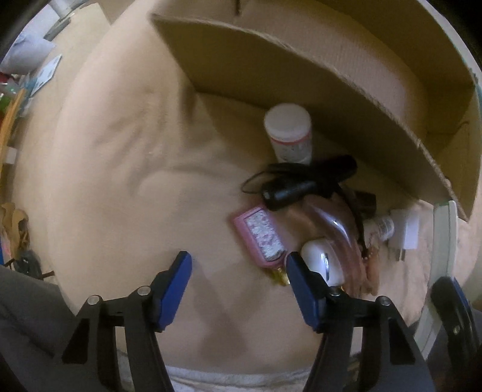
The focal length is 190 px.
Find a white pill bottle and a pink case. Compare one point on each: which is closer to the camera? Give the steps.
White pill bottle: pixel (286, 121), depth: about 8.7 cm
Pink case: pixel (255, 226), depth: about 11.5 cm
Depths: 8.7 < 11.5
Closer to the camera: white pill bottle
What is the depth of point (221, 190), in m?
0.114
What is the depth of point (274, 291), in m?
0.120
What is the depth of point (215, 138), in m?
0.113
